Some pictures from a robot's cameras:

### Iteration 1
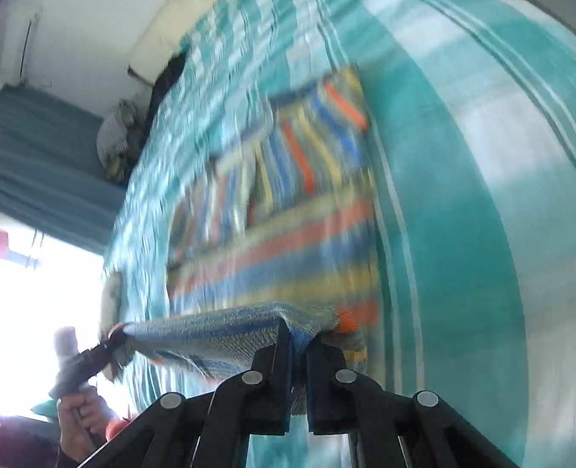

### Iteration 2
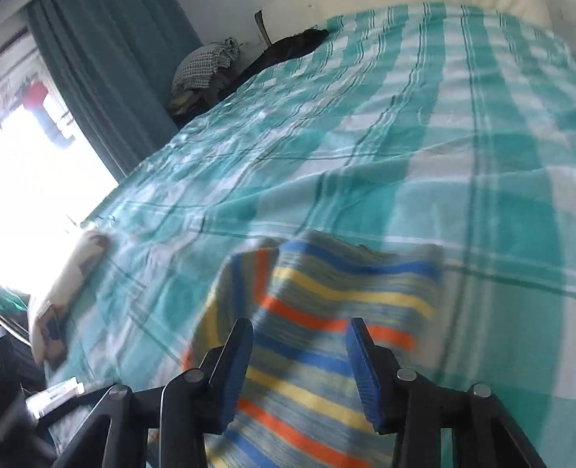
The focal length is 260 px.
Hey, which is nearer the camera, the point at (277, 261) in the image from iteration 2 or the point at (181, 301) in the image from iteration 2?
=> The point at (277, 261) in the image from iteration 2
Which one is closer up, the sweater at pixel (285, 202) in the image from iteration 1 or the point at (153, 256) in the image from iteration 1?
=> The sweater at pixel (285, 202) in the image from iteration 1
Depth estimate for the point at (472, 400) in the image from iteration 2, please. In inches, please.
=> 2.2 inches
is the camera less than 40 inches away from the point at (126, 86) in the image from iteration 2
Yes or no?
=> No
